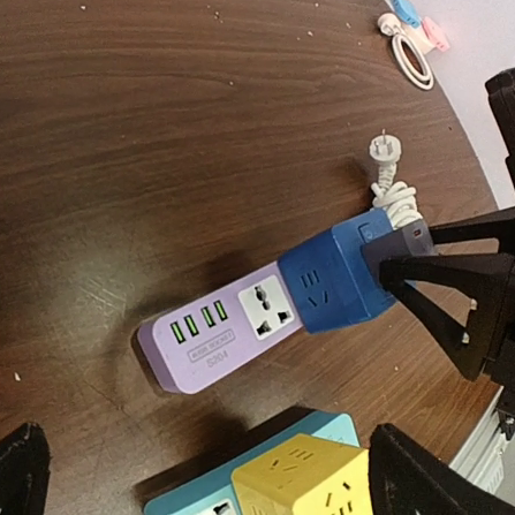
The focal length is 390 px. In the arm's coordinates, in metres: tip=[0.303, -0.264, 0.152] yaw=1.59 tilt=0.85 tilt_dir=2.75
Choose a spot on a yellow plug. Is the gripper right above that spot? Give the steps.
Yellow plug: pixel (311, 475)
Spot straight below the gripper: (108, 407)
Gap right in the image: about 0.089 m
Gap up in the image: about -0.034 m
Image right, in the arm's axes = (cos(yaw), sin(yaw)) = (cos(1.59), sin(1.59)) = (-0.019, 1.000)
Image up, in the arm's axes = (-sin(yaw), cos(yaw)) = (-1.000, -0.019)
Move = gap right * image right + gap up * image up = 0.089 * (-0.019, 1.000) + (-0.034) * (-1.000, -0.019) = (0.032, 0.090) m
New position = tip + move = (0.303, -0.264) + (0.032, 0.090) = (0.335, -0.174) m
Length of the move = sqrt(0.032^2 + 0.090^2) = 0.096 m
Lined up (within 0.02 m)? 0.096 >= 0.02, so no
